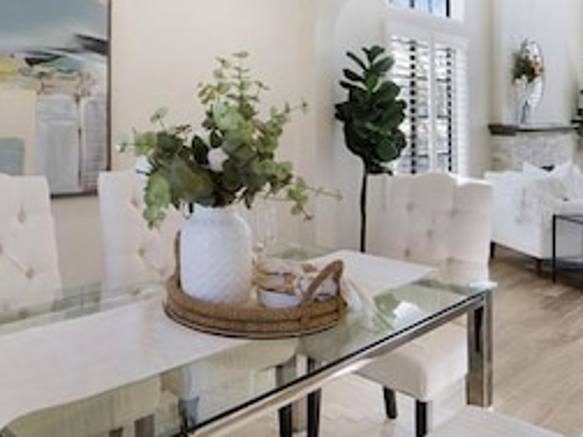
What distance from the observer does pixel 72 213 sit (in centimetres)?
313

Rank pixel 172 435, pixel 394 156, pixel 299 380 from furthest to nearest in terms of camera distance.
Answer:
1. pixel 394 156
2. pixel 299 380
3. pixel 172 435

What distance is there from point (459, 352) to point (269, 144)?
1.23m

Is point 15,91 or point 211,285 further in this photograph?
point 15,91

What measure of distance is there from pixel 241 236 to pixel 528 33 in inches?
281

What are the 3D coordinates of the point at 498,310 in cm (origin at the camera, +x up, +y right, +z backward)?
(-60, 142, -457)

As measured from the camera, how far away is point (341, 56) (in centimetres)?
474

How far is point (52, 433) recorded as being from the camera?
1.23 m

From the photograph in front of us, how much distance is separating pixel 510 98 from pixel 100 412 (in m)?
7.28

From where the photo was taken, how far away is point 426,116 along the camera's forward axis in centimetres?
603

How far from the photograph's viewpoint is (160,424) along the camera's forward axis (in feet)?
4.23

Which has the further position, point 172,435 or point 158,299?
point 158,299

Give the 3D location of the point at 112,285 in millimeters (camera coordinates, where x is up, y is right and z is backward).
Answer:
(-228, -659, -2252)

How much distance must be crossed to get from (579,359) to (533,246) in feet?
6.44

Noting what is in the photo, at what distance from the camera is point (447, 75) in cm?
654

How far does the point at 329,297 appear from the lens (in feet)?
6.13

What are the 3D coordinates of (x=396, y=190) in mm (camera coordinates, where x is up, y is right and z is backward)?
(156, 494, -3022)

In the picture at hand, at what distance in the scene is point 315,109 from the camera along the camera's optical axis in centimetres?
445

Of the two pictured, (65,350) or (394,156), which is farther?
(394,156)

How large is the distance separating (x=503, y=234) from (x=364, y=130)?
6.81ft

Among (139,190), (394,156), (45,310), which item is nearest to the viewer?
(45,310)

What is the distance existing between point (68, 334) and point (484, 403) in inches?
52.5

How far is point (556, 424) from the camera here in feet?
9.74
